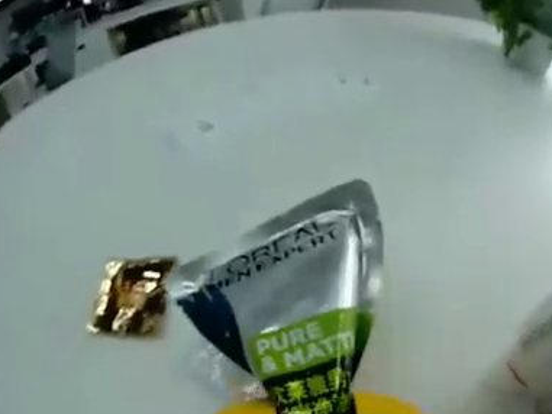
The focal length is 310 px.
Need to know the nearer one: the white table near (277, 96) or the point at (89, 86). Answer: the white table near (277, 96)
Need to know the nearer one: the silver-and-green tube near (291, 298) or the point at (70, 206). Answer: the silver-and-green tube near (291, 298)
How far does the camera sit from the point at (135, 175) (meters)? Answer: around 0.30 m
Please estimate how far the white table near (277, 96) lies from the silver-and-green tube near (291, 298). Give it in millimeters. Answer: around 338 mm
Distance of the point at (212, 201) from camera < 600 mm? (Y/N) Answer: Y
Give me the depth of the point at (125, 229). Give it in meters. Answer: around 0.25 m
